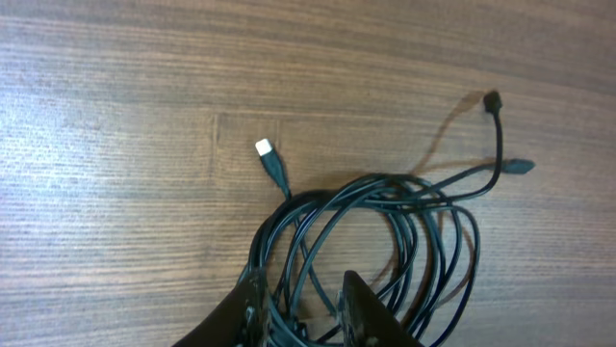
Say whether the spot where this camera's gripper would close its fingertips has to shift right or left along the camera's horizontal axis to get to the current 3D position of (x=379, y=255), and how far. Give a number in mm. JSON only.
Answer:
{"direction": "right", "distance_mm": 48}

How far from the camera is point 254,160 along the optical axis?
0.186 meters

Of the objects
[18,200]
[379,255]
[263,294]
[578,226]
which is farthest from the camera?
[578,226]

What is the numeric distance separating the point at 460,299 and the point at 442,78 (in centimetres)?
15.7

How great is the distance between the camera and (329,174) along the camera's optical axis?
197mm

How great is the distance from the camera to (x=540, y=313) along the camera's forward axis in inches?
9.27

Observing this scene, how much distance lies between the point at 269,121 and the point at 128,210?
0.092m

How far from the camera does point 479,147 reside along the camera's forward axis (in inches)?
9.00

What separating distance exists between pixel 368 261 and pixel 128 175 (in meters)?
0.150

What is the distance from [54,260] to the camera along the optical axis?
0.156 metres

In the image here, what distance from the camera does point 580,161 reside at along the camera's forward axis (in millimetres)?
254

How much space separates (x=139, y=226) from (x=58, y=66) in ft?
0.307

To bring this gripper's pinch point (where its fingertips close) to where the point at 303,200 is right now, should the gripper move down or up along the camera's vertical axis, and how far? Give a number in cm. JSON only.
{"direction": "up", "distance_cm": 1.9}

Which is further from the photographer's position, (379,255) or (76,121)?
(379,255)

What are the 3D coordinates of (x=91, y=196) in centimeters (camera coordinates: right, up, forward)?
(-11.3, -1.1, 16.2)

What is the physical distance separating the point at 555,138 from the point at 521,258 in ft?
0.333

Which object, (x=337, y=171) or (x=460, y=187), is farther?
(x=460, y=187)

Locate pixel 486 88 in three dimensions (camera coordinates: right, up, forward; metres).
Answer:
(0.134, 0.065, 0.233)

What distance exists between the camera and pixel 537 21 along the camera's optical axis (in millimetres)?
250

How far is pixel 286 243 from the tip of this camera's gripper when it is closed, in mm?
94

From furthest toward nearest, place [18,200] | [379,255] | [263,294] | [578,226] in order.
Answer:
[578,226] > [379,255] > [18,200] > [263,294]

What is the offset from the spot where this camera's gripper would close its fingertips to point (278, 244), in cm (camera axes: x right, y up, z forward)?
(-1.7, -0.8, 9.1)

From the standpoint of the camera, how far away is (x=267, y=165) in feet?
0.590

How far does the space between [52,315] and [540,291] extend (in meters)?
0.317

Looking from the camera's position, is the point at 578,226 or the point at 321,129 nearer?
the point at 321,129

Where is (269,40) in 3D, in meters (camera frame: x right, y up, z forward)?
(-0.023, 0.083, 0.192)

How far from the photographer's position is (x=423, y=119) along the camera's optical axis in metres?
0.217
